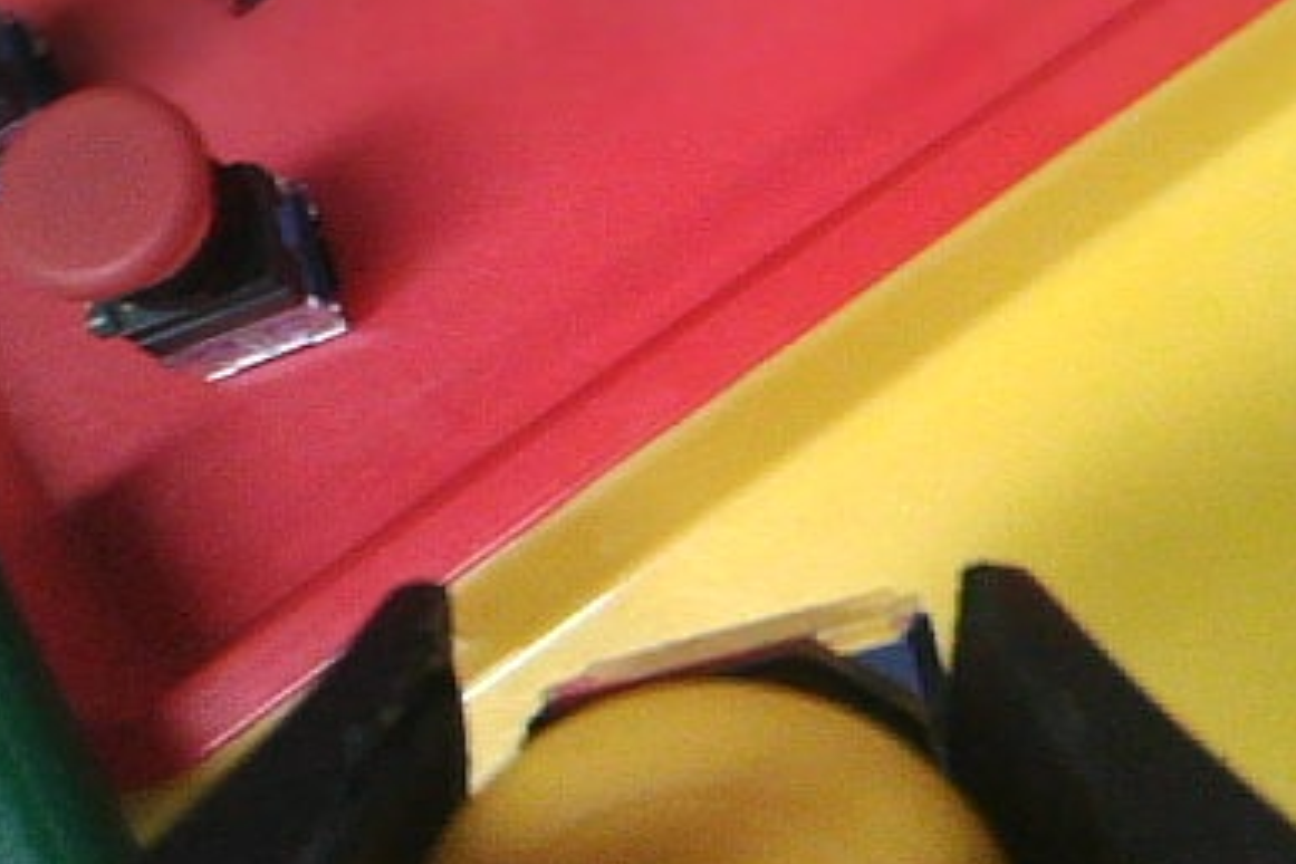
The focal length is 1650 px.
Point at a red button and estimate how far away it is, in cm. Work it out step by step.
Pixel: (102, 209)
Endpoints: (6, 242), (201, 145)
Span in pixels = sqrt((201 - 6)^2 + (242 - 145)^2) = 218 px
Physical span: about 3.6 cm
Depth = focal length * physical span / span in pixels = 1650 * 3.6 / 218 = 27.2 cm
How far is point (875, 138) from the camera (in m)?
0.34
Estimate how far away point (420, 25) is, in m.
0.37
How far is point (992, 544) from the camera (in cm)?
31.8
